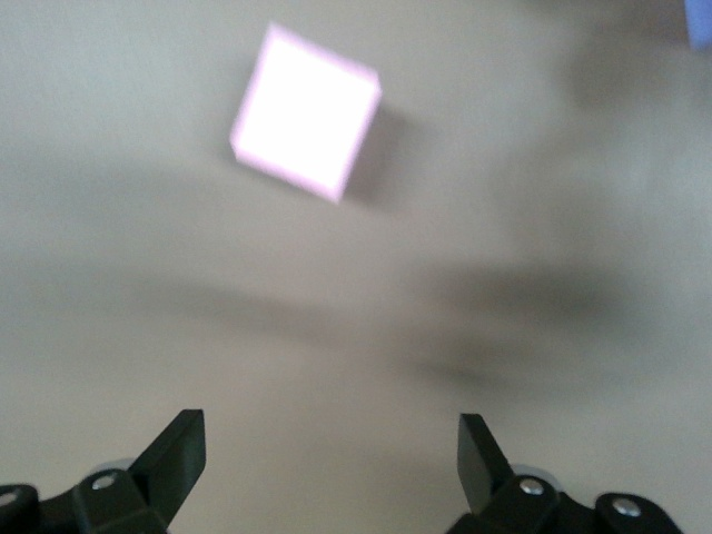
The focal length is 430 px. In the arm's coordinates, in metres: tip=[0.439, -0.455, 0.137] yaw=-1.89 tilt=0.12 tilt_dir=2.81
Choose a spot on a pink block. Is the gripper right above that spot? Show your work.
Pink block: pixel (309, 102)
Spot straight below the gripper: (344, 319)
Error right in the image ≈ -0.013 m
Error up in the image ≈ 0.134 m
Image right, in the arm's axes = (cos(yaw), sin(yaw)) = (cos(-1.89), sin(-1.89)) = (-0.314, -0.949)
Image up, in the arm's axes = (-sin(yaw), cos(yaw)) = (0.949, -0.314)
Move = error right × image right + error up × image up = -0.013 × (-0.314, -0.949) + 0.134 × (0.949, -0.314) = (0.131, -0.030) m
Target = tip + move = (0.439, -0.455) + (0.131, -0.030) = (0.570, -0.485) m
Length of the move = √(0.131² + (-0.030)²) = 0.134 m
Lined up (within 0.02 m)? 0.134 ≥ 0.02, so no
